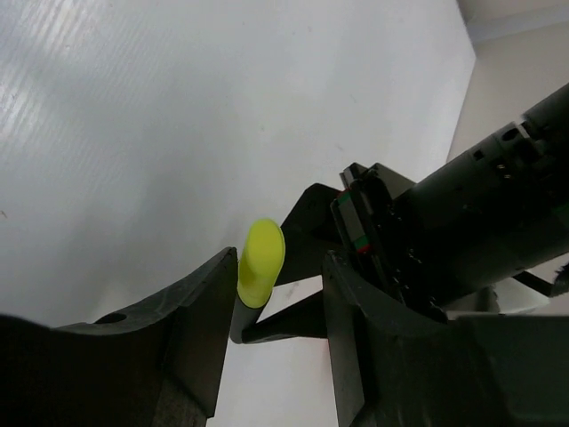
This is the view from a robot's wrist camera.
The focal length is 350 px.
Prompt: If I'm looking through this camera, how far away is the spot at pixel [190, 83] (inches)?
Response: It's roughly 10.7 inches from the lens.

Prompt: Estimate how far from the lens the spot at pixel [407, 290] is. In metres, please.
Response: Roughly 0.131 metres from the viewpoint.

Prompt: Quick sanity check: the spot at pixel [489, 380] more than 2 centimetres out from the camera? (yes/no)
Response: Yes.

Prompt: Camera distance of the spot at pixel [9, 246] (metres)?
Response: The spot at pixel [9, 246] sits about 0.205 metres away.

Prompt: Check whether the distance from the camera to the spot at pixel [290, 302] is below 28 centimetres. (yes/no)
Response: No.

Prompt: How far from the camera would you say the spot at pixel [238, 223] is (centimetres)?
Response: Maybe 32.8 centimetres.

